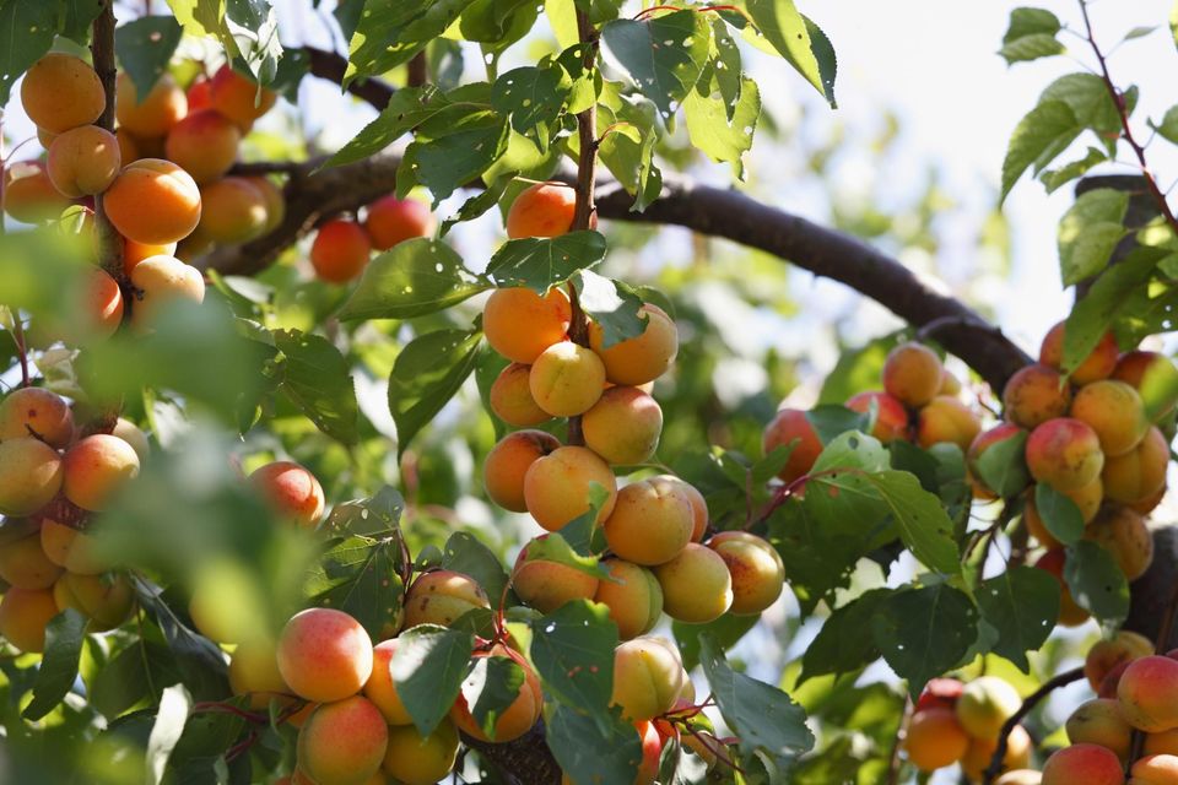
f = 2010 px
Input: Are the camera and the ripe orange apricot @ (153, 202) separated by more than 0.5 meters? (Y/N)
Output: Y
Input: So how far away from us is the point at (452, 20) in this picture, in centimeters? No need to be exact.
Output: 88 centimeters
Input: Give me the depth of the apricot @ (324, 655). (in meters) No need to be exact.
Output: 0.82 meters
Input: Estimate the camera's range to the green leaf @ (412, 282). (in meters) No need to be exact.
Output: 0.96 meters
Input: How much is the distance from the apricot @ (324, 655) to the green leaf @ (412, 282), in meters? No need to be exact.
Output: 0.21 meters
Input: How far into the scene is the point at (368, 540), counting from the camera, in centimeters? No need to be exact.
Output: 89 centimeters
